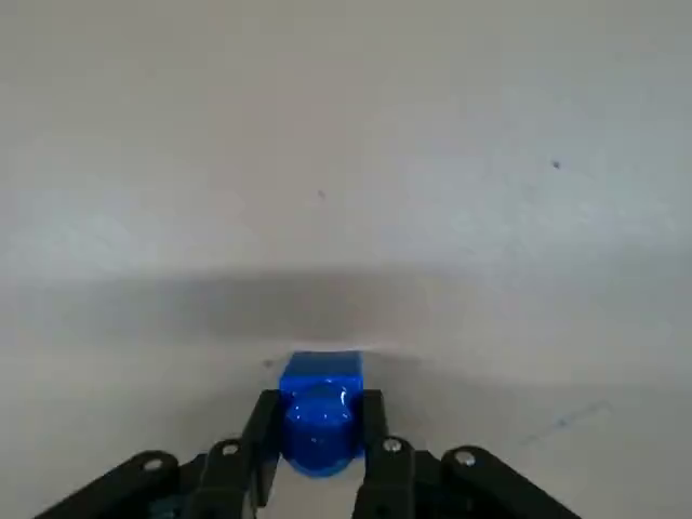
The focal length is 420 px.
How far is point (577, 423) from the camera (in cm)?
18.3
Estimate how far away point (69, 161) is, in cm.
20.0
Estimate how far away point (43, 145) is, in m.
0.201
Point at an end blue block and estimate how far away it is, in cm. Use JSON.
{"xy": [320, 384], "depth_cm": 14.9}
